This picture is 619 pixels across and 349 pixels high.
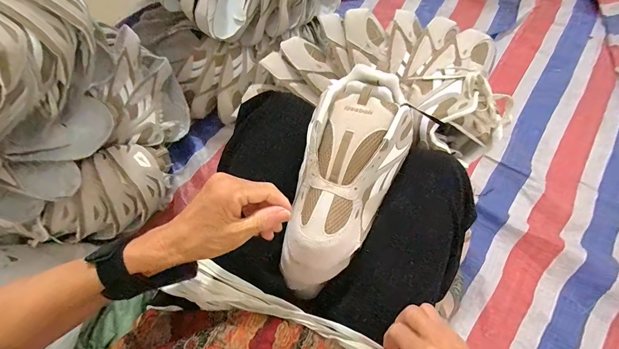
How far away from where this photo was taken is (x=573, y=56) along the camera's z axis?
89.8 cm

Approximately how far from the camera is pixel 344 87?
414mm

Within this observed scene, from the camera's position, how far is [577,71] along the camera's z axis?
0.876 metres

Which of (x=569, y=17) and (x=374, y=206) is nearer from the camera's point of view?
(x=374, y=206)

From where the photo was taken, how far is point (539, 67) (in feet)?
2.918

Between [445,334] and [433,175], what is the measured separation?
0.256 meters

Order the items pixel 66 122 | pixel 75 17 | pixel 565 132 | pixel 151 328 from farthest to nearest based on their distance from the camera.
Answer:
pixel 565 132
pixel 66 122
pixel 75 17
pixel 151 328

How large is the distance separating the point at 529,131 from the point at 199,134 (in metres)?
0.873

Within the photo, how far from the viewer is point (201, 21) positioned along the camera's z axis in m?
0.645

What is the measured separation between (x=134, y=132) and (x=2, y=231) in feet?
0.961

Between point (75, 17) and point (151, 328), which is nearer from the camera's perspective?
point (151, 328)

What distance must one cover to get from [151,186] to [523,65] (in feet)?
3.364

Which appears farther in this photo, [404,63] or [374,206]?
[404,63]

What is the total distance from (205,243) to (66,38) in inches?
15.88

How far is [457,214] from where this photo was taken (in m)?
0.475

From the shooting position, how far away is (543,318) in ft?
2.109

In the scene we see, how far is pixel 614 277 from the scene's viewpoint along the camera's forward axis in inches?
25.24

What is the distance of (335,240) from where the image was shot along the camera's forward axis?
1.105 feet

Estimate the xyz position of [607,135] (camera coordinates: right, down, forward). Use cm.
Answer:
(77.8, -10.3, 80.6)

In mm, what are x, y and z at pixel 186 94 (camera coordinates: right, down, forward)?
(-312, -202, 782)

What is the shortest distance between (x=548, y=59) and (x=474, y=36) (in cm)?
57.3

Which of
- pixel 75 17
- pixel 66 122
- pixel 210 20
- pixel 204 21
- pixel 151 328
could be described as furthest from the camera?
pixel 210 20

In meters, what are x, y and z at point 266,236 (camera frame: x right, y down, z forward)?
(-0.045, 0.065, 0.325)
